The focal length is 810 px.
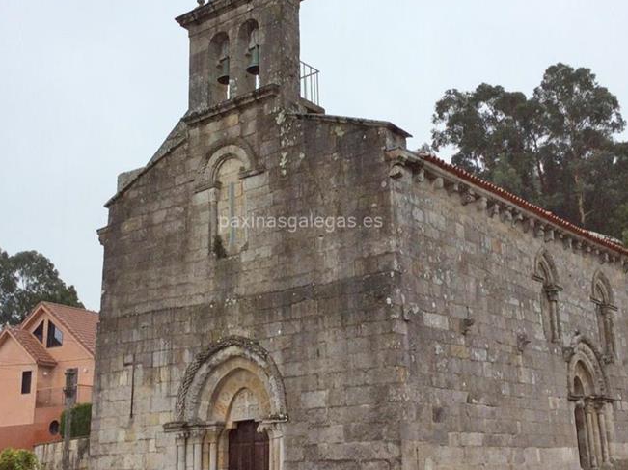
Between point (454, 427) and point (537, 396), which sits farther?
point (537, 396)

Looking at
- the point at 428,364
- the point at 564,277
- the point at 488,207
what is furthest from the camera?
the point at 564,277

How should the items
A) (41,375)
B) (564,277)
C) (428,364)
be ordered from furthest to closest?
(41,375)
(564,277)
(428,364)

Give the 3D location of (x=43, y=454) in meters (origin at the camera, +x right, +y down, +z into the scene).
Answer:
(-10.77, 8.72, 32.35)

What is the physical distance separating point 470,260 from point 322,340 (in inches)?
143

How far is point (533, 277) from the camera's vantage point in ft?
60.0

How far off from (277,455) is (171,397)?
3051mm

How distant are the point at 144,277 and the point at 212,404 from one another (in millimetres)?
3405

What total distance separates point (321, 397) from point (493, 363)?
12.5ft

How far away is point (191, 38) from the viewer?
18.3 meters

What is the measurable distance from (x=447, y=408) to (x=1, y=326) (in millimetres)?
56950

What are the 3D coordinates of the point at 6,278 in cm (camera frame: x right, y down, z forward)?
(-2553, 359, 6704)

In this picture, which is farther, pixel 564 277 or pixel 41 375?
pixel 41 375

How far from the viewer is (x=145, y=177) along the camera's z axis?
18281 mm

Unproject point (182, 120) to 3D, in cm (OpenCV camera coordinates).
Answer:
(-291, -255, 1795)

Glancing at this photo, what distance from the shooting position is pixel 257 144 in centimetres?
1642

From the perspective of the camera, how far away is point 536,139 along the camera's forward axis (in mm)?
50923

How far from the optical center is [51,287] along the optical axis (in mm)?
67173

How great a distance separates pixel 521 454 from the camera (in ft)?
52.4

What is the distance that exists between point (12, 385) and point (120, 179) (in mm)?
23623

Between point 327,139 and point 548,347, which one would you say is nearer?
point 327,139

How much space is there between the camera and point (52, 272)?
68.1 m

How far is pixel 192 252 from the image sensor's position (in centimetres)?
1695
